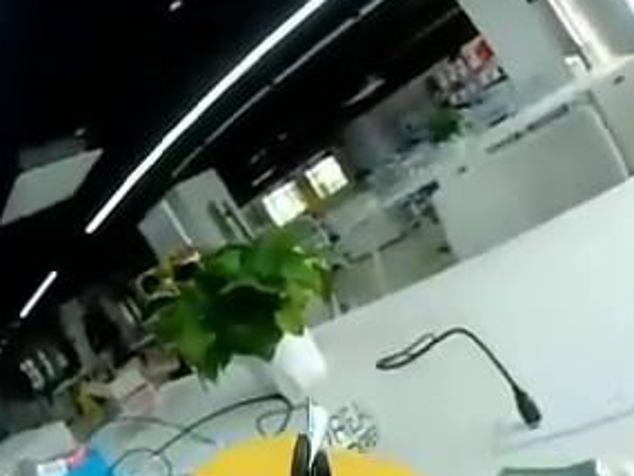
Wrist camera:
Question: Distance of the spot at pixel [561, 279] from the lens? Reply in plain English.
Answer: The range from the camera to the spot at pixel [561, 279] is 24.2 inches.

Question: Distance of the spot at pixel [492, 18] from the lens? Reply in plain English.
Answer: The range from the camera to the spot at pixel [492, 18] is 176.7 inches.

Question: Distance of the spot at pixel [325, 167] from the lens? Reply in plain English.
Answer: The range from the camera to the spot at pixel [325, 167] is 216.7 inches.

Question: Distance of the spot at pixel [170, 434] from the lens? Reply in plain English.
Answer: The range from the camera to the spot at pixel [170, 434] is 42.1 inches.

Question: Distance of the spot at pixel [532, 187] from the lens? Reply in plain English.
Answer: The range from the camera to the spot at pixel [532, 187] is 36.6 inches.

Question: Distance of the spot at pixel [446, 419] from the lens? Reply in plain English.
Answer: The range from the camera to the spot at pixel [446, 419] is 19.5 inches.

